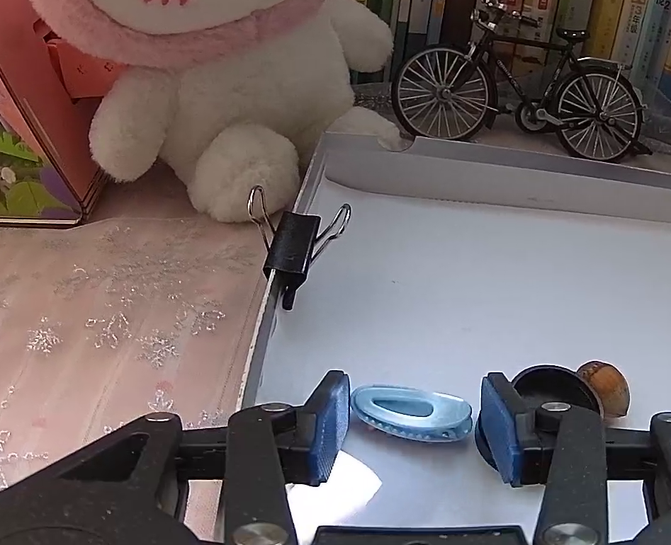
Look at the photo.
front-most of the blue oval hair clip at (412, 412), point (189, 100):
blue oval hair clip at (412, 412)
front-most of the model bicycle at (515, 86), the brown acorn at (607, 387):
brown acorn
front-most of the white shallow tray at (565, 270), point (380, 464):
point (380, 464)
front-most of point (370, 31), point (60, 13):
point (60, 13)
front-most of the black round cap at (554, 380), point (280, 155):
black round cap at (554, 380)
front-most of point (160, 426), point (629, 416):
point (160, 426)
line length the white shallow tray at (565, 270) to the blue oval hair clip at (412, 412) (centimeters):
12
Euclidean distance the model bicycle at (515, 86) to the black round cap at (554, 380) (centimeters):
23
